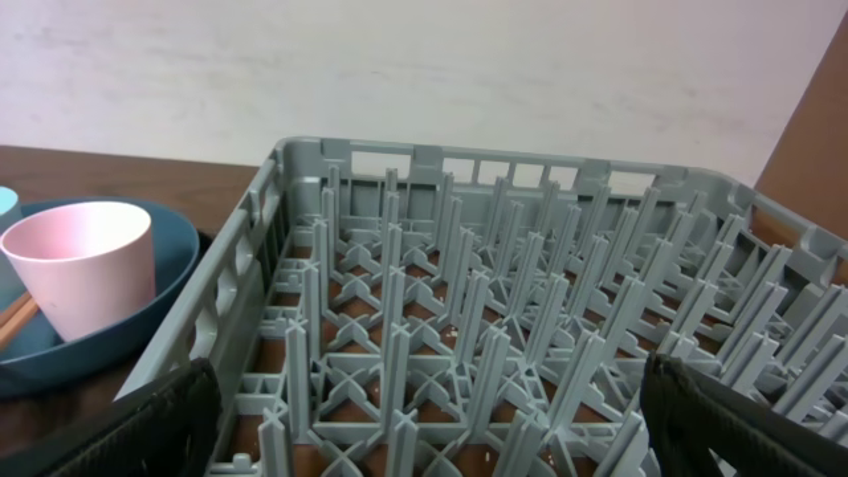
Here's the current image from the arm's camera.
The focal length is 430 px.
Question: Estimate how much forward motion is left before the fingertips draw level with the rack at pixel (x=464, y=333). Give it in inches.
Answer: 6.6 inches.

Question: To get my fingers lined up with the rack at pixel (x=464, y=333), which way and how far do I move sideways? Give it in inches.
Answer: 1.1 inches right.

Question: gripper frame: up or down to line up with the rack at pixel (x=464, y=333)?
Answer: Down.

